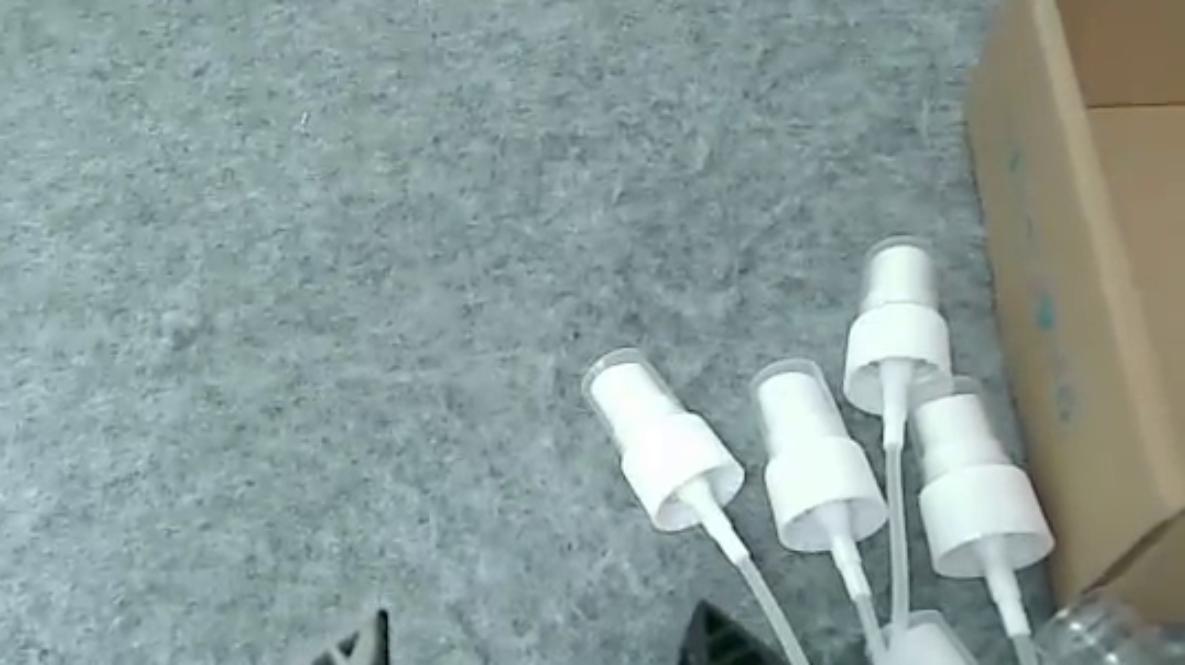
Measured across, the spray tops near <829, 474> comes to 2 centimetres.
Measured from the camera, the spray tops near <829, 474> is 19 centimetres away.
